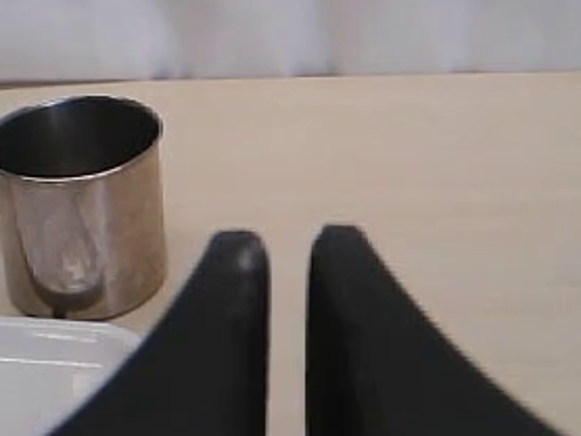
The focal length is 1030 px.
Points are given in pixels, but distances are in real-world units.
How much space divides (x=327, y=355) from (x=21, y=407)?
1.214 feet

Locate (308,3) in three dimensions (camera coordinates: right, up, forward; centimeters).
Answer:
(1.3, 14.9, 70.5)

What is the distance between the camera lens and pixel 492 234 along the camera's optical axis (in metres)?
0.557

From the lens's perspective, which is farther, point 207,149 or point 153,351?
point 207,149

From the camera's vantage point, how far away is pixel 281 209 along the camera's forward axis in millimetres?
580

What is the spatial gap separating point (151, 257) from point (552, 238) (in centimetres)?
21.0

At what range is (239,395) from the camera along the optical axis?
0.269 feet

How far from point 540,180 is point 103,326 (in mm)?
275

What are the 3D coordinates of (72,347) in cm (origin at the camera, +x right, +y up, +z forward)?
(-9.7, -5.7, 46.6)

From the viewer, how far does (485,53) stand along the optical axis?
0.734m

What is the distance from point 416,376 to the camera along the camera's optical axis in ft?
0.280

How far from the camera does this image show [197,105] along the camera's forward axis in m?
0.698

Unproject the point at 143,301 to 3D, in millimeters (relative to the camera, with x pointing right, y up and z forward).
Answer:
(-72, -40, 509)

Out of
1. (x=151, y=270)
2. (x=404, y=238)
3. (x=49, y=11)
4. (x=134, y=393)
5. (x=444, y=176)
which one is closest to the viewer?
(x=134, y=393)

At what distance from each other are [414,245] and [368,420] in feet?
1.551

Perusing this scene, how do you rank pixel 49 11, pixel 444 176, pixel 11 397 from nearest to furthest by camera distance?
pixel 11 397 < pixel 444 176 < pixel 49 11

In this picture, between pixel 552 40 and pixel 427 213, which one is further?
pixel 552 40

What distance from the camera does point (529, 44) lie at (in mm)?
732

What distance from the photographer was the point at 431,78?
735mm

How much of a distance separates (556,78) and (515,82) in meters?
0.031

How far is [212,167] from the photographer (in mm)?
623

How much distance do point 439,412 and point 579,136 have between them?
1.973ft

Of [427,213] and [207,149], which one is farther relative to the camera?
[207,149]
